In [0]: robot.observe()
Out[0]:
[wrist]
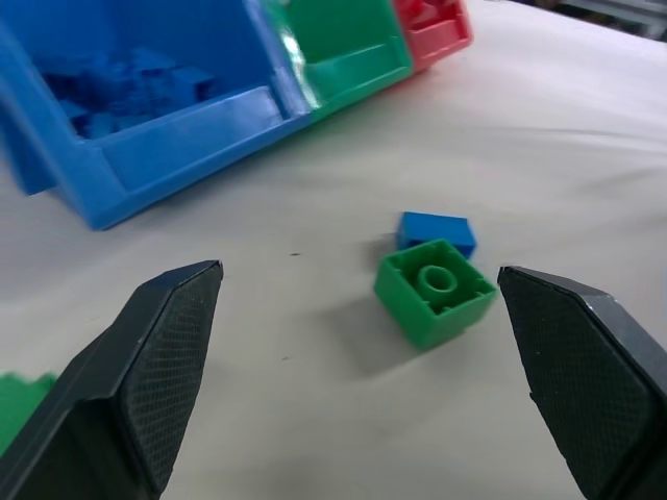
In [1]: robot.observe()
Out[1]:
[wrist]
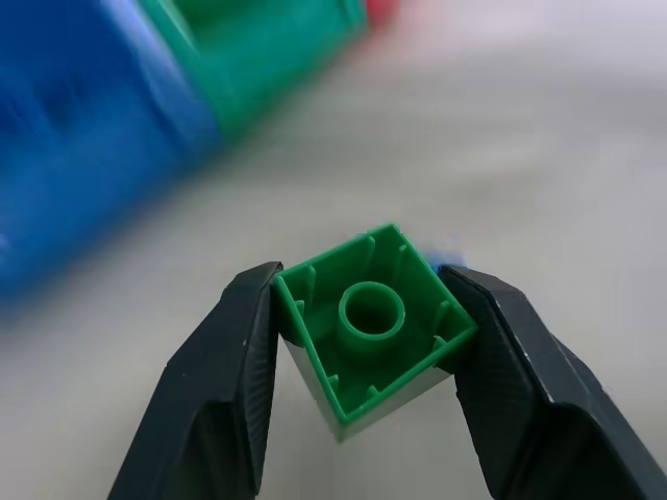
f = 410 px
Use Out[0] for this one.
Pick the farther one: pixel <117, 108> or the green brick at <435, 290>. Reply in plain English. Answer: Pixel <117, 108>, I'd say.
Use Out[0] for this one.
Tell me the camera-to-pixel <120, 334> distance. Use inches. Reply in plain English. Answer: That's 2.6 in.
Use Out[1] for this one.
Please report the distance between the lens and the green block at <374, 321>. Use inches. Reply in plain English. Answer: Somewhere near 3.7 in.
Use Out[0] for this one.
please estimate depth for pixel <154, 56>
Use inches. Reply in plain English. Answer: Its depth is about 9.4 in.
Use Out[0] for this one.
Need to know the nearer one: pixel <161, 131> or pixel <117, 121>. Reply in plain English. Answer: Pixel <161, 131> is nearer the lens.
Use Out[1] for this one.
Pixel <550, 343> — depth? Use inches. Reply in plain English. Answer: Its depth is about 2.6 in.
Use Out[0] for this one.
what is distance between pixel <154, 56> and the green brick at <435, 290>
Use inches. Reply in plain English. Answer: Around 8.3 in, point to point.
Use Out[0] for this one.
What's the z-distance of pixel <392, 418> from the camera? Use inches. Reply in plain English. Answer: Approximately 5.0 in.
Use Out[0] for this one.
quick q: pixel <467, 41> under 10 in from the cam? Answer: No.
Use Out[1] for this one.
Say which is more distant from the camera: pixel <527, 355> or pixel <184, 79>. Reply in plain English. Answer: That's pixel <184, 79>.
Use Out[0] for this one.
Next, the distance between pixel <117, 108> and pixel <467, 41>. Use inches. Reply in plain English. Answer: About 11.7 in.
